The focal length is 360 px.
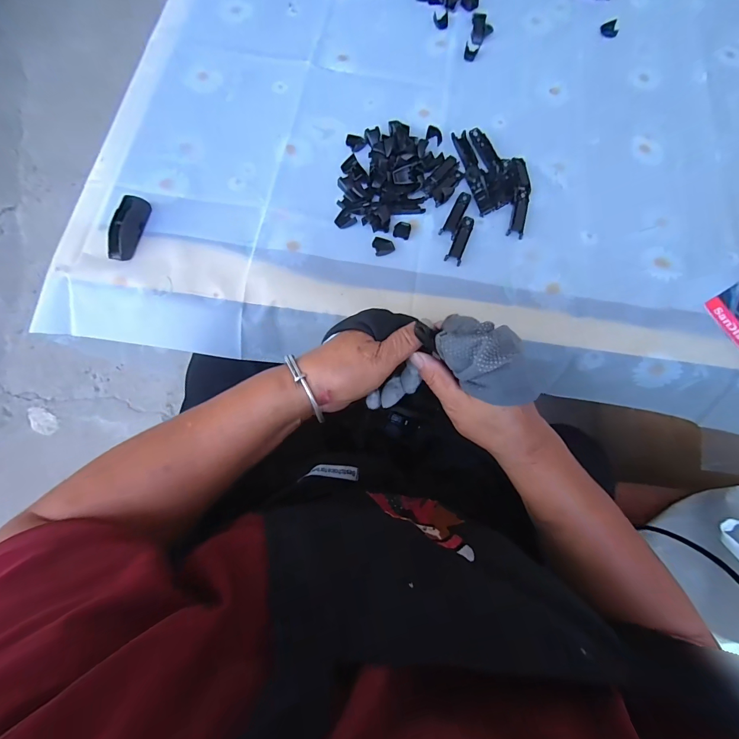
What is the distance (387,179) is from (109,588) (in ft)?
1.411

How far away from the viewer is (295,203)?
16.51 inches

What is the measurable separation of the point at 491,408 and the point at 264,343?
254mm

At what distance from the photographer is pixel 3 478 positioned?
0.742 meters

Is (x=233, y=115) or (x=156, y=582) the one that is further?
(x=233, y=115)

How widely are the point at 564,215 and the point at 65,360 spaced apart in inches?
38.82

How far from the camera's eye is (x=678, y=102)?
0.489 m

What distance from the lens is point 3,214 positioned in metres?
0.907

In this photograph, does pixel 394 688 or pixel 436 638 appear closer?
pixel 394 688

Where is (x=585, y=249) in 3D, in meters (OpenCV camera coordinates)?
(0.246, -0.137, 0.416)

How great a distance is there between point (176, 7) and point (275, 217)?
368 millimetres

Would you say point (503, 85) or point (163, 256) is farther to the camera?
point (503, 85)

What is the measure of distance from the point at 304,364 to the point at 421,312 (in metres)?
0.169

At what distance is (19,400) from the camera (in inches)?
30.74

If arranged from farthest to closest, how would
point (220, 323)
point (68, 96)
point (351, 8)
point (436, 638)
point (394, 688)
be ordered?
point (68, 96) → point (351, 8) → point (220, 323) → point (436, 638) → point (394, 688)

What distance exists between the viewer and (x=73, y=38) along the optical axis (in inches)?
41.17

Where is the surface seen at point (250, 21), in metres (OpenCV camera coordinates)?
(-0.163, -0.474, 0.497)

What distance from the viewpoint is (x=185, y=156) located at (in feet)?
1.422

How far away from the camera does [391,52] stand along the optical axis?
49.9 centimetres

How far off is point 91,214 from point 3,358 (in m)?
0.645

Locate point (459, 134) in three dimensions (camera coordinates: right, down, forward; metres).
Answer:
(0.112, -0.292, 0.453)

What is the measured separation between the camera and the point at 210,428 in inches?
10.41

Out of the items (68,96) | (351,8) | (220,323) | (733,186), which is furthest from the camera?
(68,96)
